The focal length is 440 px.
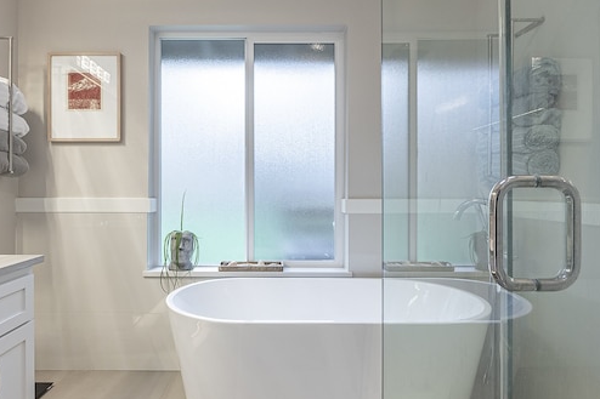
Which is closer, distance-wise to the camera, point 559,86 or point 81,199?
point 559,86

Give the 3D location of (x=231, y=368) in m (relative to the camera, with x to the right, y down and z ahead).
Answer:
(-0.28, 0.69, 1.75)

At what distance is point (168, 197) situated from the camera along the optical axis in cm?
288

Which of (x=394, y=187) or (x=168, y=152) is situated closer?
(x=394, y=187)

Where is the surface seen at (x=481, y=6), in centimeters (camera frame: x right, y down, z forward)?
(42, -45, 105)

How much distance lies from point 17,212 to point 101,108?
0.83m

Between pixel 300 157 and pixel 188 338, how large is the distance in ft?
4.90

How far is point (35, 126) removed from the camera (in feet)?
8.74

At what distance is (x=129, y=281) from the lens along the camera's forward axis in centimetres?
267

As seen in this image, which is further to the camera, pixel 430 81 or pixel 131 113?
pixel 131 113

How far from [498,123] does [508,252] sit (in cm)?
29

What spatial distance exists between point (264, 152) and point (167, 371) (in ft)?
5.01

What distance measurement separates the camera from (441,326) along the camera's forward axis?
1.22 m

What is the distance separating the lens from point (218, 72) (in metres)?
2.91

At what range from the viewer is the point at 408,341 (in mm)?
1337

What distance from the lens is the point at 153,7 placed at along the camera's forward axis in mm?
2717

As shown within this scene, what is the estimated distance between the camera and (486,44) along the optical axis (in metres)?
1.04

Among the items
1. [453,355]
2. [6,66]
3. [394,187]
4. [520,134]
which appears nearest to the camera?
[520,134]

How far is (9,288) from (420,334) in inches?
57.6

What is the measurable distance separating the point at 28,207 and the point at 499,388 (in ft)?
8.87

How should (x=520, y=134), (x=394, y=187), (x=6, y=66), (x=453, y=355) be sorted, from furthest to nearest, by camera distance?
(x=6, y=66), (x=394, y=187), (x=453, y=355), (x=520, y=134)

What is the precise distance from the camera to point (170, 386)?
96.5 inches

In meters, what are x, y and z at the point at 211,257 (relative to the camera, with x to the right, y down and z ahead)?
(-0.59, 0.39, 2.89)
